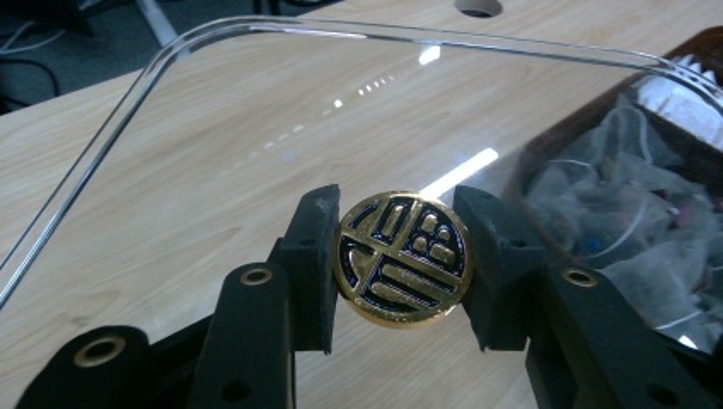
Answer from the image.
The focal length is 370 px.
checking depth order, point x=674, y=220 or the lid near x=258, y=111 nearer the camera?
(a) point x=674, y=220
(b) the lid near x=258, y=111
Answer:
(a) point x=674, y=220
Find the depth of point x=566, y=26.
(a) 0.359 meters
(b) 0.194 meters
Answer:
(a) 0.359 meters
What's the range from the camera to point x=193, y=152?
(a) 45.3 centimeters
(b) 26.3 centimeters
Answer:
(b) 26.3 centimeters
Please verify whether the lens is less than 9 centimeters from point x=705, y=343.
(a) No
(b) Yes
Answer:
(a) No
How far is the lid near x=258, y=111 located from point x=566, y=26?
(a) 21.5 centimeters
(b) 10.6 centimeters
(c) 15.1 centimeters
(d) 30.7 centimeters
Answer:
(d) 30.7 centimeters
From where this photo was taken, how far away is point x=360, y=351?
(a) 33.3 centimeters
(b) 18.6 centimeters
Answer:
(b) 18.6 centimeters
